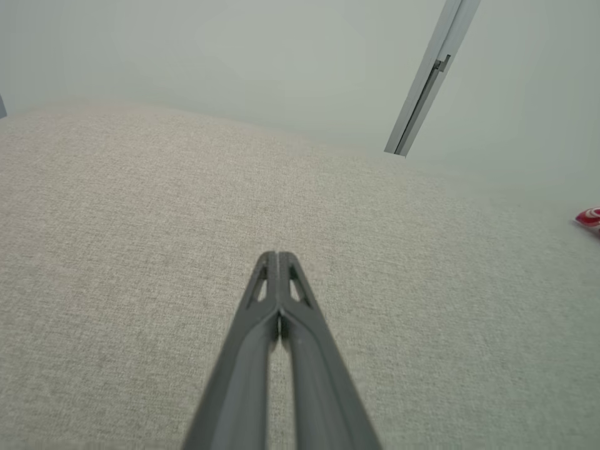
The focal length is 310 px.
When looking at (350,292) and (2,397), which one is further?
(350,292)

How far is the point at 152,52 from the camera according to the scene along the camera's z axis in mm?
530

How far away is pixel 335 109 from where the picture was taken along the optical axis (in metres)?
0.60

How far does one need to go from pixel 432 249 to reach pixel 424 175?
15.3cm

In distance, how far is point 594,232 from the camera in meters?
0.38

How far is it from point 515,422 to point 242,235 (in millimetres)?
203

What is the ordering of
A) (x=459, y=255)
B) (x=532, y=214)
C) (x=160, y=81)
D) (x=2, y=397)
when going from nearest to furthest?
(x=2, y=397) → (x=459, y=255) → (x=532, y=214) → (x=160, y=81)

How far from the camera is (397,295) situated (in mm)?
223

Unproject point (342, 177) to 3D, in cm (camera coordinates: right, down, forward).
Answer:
(4.5, -5.2, 33.7)

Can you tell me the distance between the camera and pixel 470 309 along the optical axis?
23.1 centimetres

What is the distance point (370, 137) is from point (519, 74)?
28.3 cm

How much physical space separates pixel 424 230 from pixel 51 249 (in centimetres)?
29.4

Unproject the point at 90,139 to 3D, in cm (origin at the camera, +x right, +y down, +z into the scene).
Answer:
(-21.0, -8.5, 29.1)

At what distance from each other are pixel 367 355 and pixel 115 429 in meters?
0.13

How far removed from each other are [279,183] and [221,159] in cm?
6.7

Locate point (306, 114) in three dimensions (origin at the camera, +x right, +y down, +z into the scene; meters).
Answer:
(0.012, -0.219, 0.603)

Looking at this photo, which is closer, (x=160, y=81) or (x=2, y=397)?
(x=2, y=397)

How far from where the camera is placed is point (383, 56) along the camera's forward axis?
53.8cm

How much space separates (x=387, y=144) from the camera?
0.65m

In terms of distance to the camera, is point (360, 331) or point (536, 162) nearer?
point (360, 331)

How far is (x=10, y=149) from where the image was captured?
25.4 centimetres

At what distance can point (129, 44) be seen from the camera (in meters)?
0.52

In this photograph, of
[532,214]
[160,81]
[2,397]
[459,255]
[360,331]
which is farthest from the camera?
[160,81]
